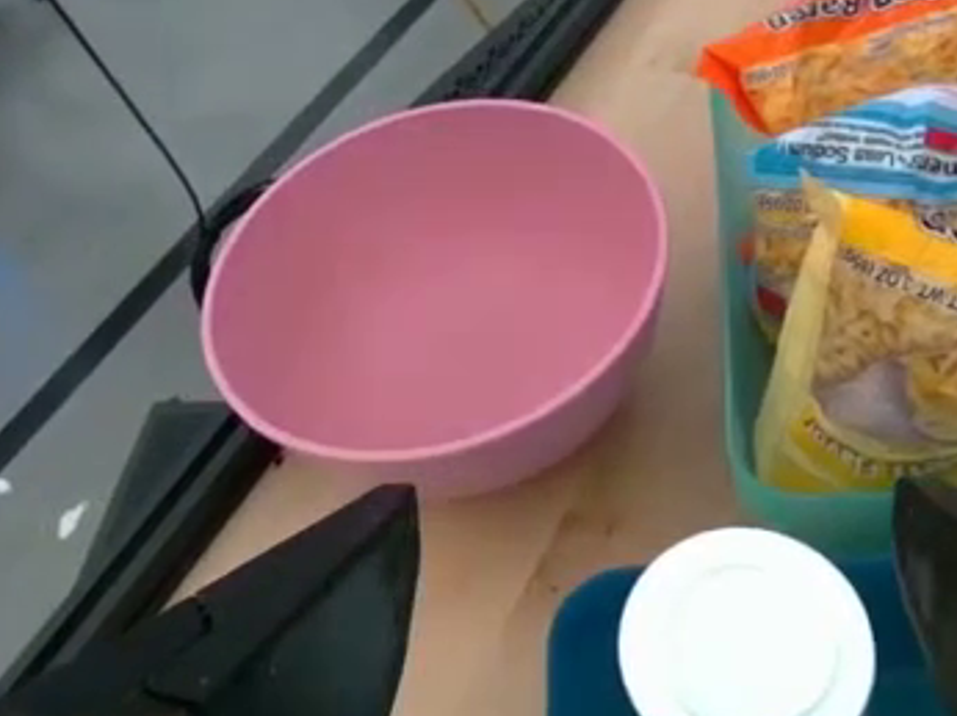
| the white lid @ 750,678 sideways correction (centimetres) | right 2.2 |
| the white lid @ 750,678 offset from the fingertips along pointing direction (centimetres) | 2.9 |
